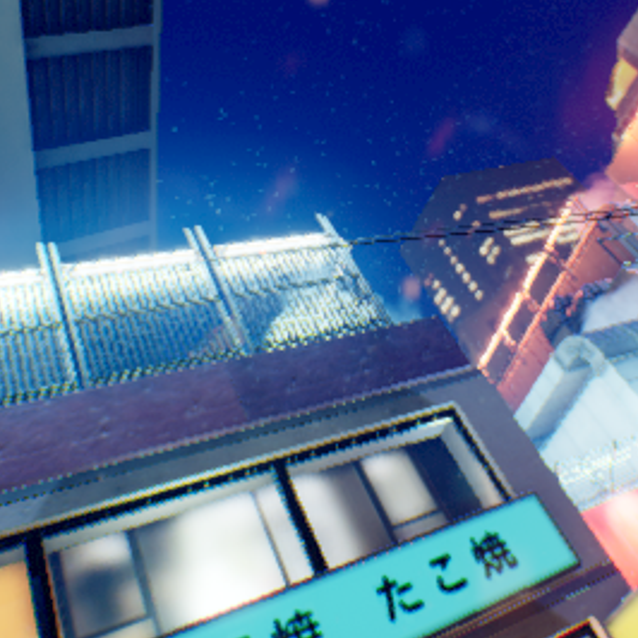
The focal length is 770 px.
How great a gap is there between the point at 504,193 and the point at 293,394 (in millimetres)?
71287

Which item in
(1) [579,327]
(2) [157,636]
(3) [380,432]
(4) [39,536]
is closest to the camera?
(2) [157,636]

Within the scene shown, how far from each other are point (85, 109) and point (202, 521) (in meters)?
14.2

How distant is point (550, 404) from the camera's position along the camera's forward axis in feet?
54.0

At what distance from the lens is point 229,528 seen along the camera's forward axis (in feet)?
32.1

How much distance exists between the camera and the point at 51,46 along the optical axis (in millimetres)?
18172

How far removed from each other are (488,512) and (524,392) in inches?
894

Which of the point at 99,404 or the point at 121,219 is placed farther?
the point at 121,219

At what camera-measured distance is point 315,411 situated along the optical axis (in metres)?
10.4

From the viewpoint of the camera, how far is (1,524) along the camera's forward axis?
8.56 metres

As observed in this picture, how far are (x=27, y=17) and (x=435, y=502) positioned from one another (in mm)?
14586

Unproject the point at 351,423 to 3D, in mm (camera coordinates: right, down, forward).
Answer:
(455, 1232, 10382)

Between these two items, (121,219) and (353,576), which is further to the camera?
(121,219)

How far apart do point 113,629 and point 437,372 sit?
5.08m

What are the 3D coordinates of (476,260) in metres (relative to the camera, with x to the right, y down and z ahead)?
(16.03, -6.37, 77.08)

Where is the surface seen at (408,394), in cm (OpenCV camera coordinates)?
(127, 93, 1093)

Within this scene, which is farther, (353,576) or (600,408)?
(600,408)

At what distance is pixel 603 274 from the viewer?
26.7 metres

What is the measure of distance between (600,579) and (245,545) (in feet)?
13.9

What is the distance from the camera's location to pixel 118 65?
65.2 ft

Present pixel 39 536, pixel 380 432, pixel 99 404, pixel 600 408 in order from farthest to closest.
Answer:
pixel 600 408, pixel 380 432, pixel 99 404, pixel 39 536

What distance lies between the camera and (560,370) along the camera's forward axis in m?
15.6

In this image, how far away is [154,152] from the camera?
2218 centimetres
